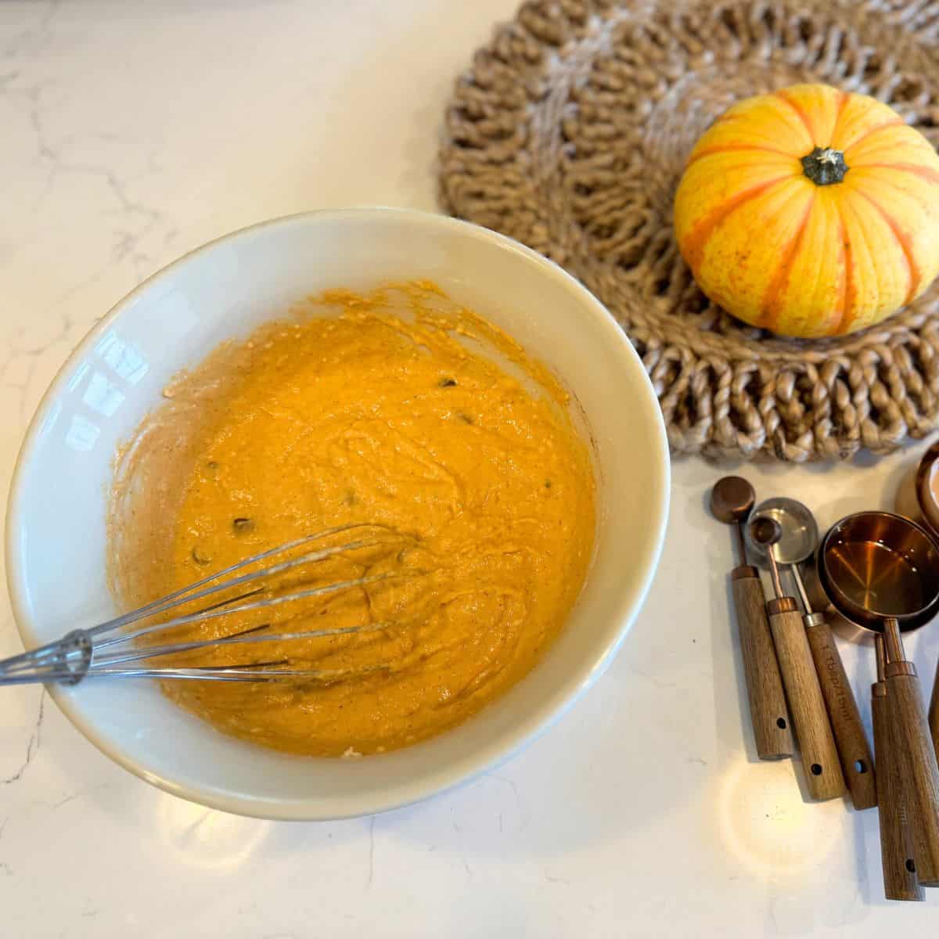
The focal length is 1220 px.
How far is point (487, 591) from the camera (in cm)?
55.7
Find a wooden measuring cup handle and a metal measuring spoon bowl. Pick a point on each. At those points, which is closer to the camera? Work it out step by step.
Wooden measuring cup handle: at (891, 807), depth: about 52.7 cm
Metal measuring spoon bowl: at (789, 531), depth: about 59.3 cm
Compare the depths: 52.7 < 59.3
Closer to the camera: wooden measuring cup handle
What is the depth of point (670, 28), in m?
0.66
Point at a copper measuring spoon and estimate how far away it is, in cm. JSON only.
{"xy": [822, 648], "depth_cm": 56.1}
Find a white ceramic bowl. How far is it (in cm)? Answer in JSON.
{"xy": [236, 307], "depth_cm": 55.5}
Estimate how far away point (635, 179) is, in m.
0.64
